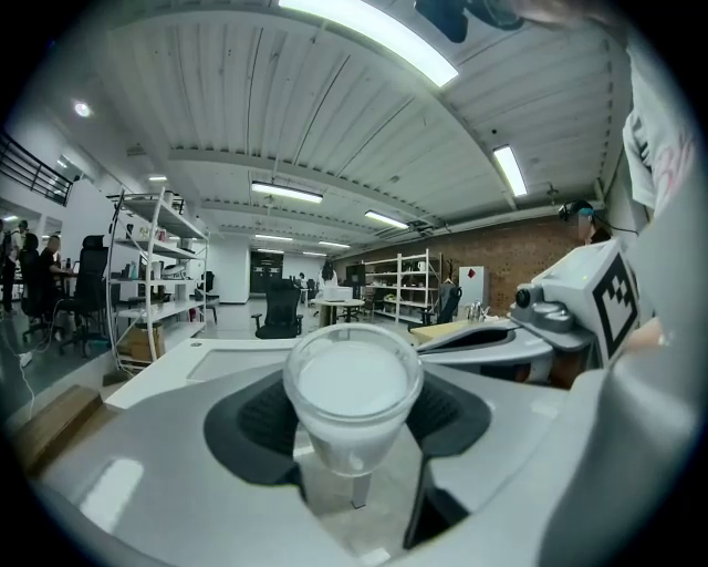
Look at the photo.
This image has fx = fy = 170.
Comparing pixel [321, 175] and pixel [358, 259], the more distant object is pixel [358, 259].
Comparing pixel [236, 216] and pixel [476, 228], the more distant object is pixel [236, 216].
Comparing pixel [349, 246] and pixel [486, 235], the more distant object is pixel [349, 246].
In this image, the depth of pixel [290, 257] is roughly 5.04 m.
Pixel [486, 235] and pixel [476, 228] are 0.26 m apart.
